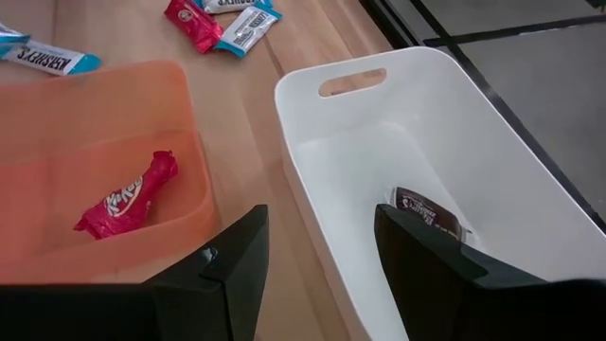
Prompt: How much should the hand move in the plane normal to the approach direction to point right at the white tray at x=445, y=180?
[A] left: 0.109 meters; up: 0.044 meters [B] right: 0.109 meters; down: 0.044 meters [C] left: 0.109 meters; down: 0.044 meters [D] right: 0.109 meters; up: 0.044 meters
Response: [B]

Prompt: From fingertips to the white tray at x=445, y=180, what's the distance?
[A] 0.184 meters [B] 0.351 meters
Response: [A]

